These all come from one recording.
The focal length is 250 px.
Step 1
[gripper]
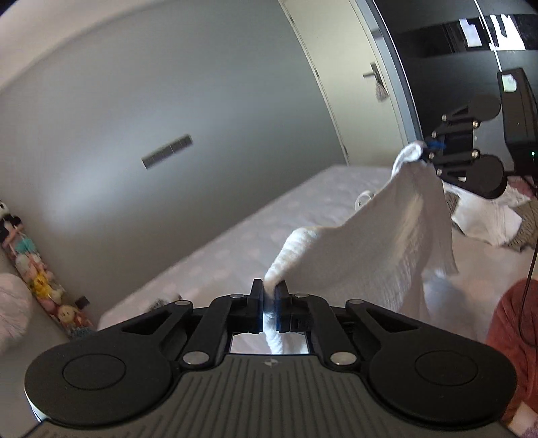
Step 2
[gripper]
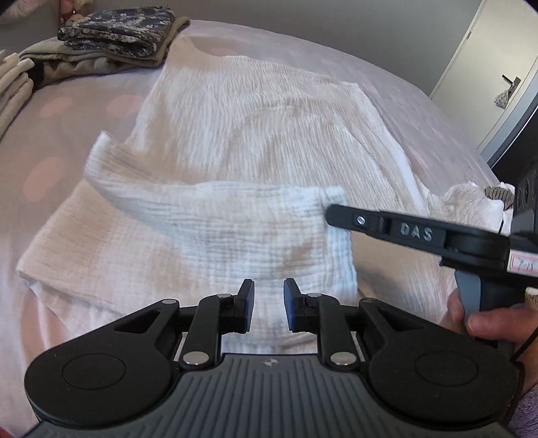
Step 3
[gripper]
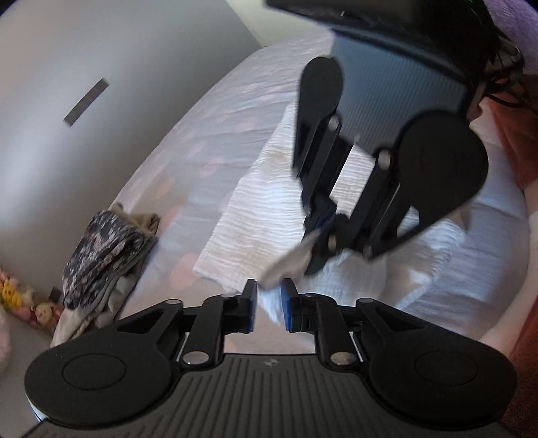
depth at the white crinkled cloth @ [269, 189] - 0.37 metres
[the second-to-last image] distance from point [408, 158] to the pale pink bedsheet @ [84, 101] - 0.60 metres
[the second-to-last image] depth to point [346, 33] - 1.44 metres
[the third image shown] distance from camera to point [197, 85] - 1.84 metres
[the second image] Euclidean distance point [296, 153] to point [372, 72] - 0.87 metres
